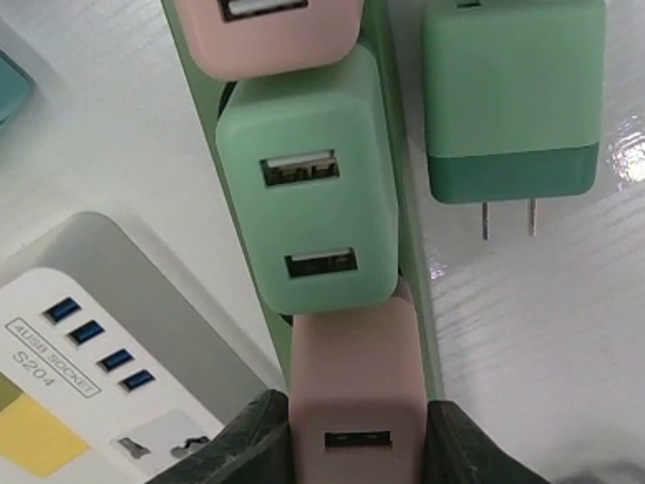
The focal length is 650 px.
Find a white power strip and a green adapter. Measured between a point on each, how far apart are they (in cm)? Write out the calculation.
White power strip: pixel (85, 322), depth ≈ 18.9 cm
Green adapter: pixel (513, 57), depth ≈ 14.1 cm
Gap in the image plane ≈ 12.8 cm
Depth gap = 18.9 - 14.1 = 4.8 cm
Straight-line distance = √(gap in the image plane² + depth gap²) = √(12.8² + 4.8²) = 13.7 cm
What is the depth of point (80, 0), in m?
0.163
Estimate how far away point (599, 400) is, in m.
0.235
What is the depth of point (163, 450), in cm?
22.1
